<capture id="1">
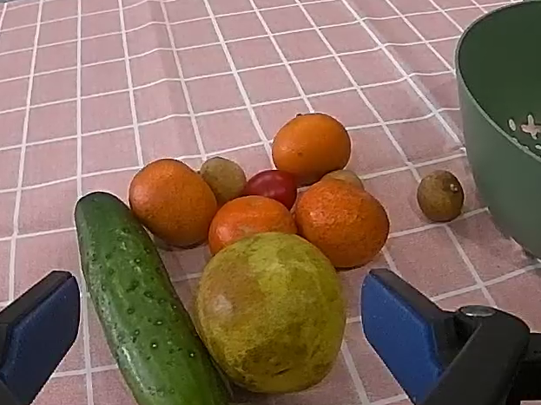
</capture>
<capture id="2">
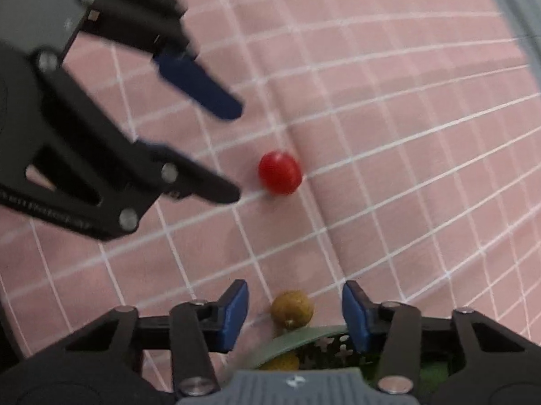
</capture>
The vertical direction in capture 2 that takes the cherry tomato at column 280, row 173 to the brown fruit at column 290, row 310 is down.
